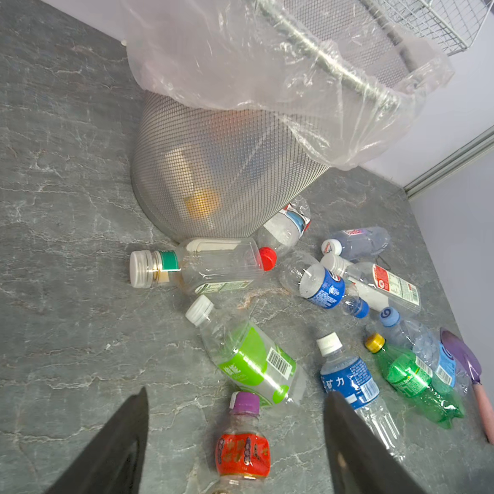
[request] Moving the purple trowel horizontally to reach the yellow cap at (374, 341): right or left?
1) right
2) left
[reply] 2) left
[request] Is the yellow cap at (374, 341) at a smaller or larger distance from the camera than the red label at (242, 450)? Select closer or farther.
1) farther
2) closer
[reply] 1) farther
[request] Keeping the purple trowel where it is, which way must the red label be moved to reach it, right or left?
1) left
2) right
[reply] 2) right
